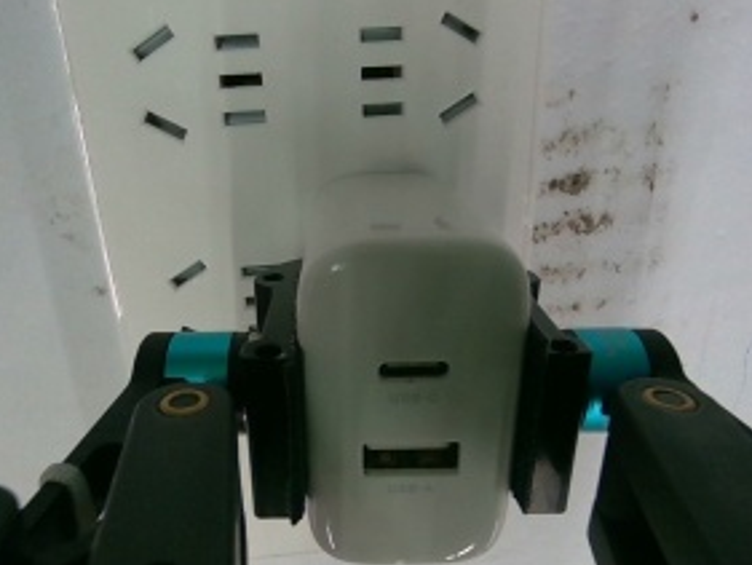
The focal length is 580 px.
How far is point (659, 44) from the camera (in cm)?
13.4
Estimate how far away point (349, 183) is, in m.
0.11
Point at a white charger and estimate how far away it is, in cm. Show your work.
Pixel: (416, 298)
Edges: (306, 368), (520, 368)
Apparent size = 520 - 306 = 214 px
Actual size ≈ 3.1 cm
Depth = focal length * actual size / apparent size = 580 * 3.1 / 214 = 8.4 cm
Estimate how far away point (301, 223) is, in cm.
11.3
